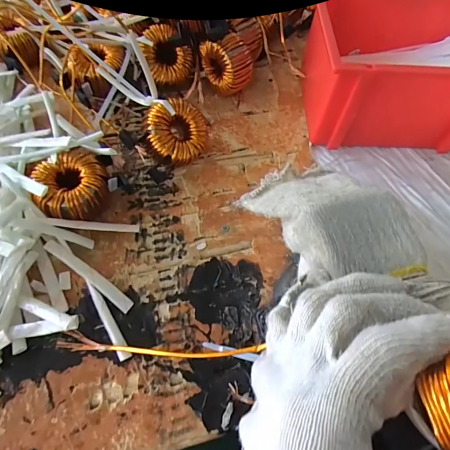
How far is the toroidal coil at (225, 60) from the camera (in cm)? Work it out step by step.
Edge pixels: (221, 39), (238, 92)
Physical size ≈ 7.2 cm
Size in the image = √((238 - 221)² + (92 - 39)²) = 56 px
Focal length ≈ 340 px
Depth = focal length × physical size / size in the image = 340 × 7.2 / 56 = 43.7 cm
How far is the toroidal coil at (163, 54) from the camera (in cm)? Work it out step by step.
Edge pixels: (164, 23), (164, 85)
Physical size ≈ 7.7 cm
Size in the image = 85 - 23 = 62 px
Depth = focal length × physical size / size in the image = 340 × 7.7 / 62 = 42.2 cm
